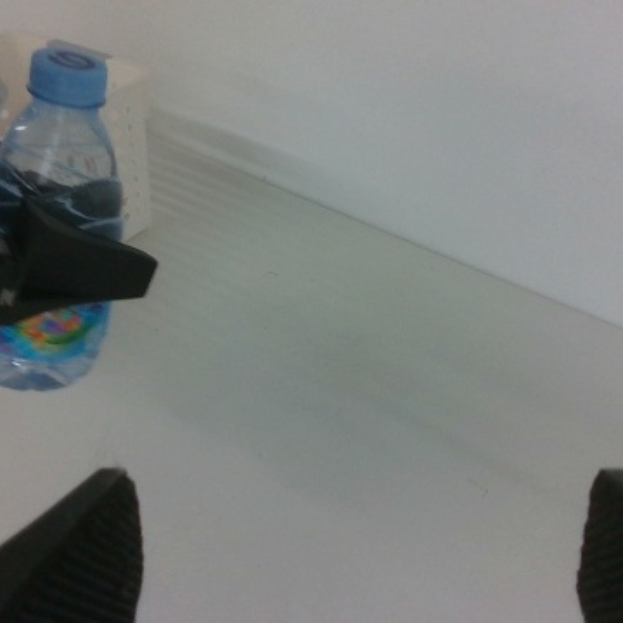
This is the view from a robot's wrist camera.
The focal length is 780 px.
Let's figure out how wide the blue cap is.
Best guess: 32 millimeters.
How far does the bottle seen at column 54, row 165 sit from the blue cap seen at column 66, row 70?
Just about 39 millimeters.
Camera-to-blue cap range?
I'd say 327 millimeters.
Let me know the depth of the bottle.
332 millimeters from the camera.
